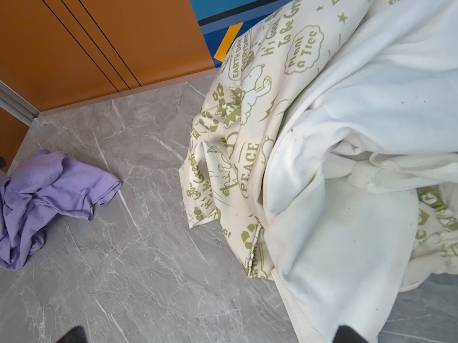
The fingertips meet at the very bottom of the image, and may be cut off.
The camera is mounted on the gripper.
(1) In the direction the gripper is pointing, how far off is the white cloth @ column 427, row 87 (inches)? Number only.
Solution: 5.2
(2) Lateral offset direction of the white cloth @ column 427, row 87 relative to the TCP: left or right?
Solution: right
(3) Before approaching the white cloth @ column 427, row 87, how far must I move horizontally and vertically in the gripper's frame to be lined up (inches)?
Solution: right 6.3 / up 2.9
